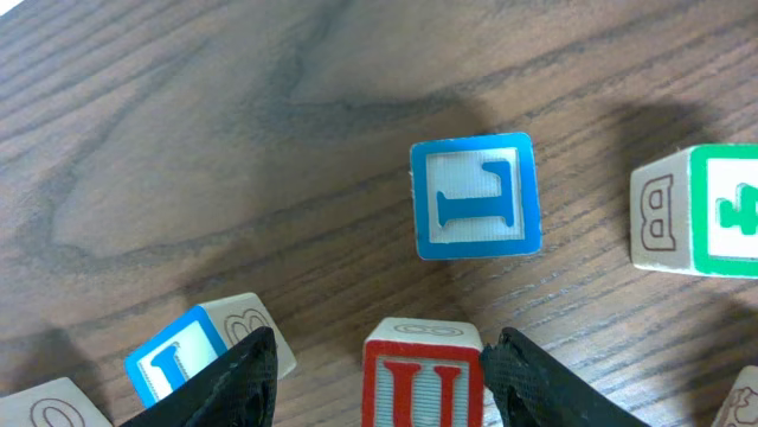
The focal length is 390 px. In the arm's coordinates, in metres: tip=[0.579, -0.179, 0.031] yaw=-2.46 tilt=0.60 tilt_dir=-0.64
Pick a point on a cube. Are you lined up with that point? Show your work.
Cube: pixel (693, 205)
Spot straight below the gripper: (377, 350)
Offset right in the image ≈ 0.072 m
Offset up in the image ≈ 0.035 m
Image right, in the arm's axes = (cos(yaw), sin(yaw)) = (cos(-2.46), sin(-2.46)) = (-0.777, -0.630)
Image up, in the arm's axes = (-sin(yaw), cos(yaw)) = (0.630, -0.777)
Move = offset right * image right + offset up * image up = 0.072 * (-0.777, -0.630) + 0.035 * (0.630, -0.777) = (-0.034, -0.073) m
New position = tip + move = (0.579, -0.179) + (-0.034, -0.073) = (0.545, -0.252) m
Length of the move = sqrt((-0.034)^2 + (-0.073)^2) = 0.081 m
Lined up (within 0.02 m)? 0.081 >= 0.02, so no
